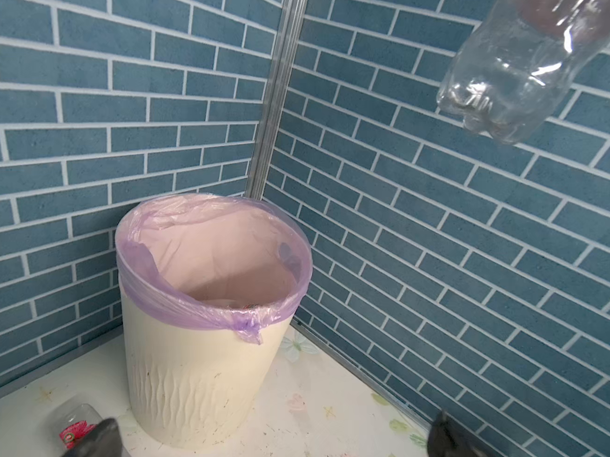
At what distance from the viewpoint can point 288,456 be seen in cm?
50.8

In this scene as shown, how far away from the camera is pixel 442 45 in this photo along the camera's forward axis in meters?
0.55

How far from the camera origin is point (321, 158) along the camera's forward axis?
695 mm

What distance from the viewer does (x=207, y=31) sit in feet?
1.67

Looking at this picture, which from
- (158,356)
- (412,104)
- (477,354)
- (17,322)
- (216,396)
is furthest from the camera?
(477,354)

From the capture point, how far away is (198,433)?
436 mm

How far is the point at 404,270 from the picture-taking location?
0.66 meters

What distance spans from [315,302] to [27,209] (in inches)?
24.11

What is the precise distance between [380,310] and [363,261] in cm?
11.0

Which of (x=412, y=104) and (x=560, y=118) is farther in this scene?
(x=412, y=104)

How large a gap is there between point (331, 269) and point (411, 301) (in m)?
0.19

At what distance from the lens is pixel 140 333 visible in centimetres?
35.4

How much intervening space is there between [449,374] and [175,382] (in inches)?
22.00

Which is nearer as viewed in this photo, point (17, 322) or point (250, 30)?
point (17, 322)

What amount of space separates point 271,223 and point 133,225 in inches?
8.08

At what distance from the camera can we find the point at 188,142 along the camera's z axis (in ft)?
1.88

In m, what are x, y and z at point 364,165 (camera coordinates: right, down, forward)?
(0.116, -0.115, 0.654)

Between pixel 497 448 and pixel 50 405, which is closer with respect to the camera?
pixel 50 405

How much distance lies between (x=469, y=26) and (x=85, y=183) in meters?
0.62

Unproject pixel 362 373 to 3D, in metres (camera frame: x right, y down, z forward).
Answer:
(0.131, 0.322, 0.736)

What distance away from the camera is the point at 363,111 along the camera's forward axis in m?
0.63

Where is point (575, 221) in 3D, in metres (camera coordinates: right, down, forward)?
(0.399, -0.007, 0.513)

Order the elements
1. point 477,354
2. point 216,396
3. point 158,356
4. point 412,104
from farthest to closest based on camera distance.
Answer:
point 477,354, point 412,104, point 216,396, point 158,356
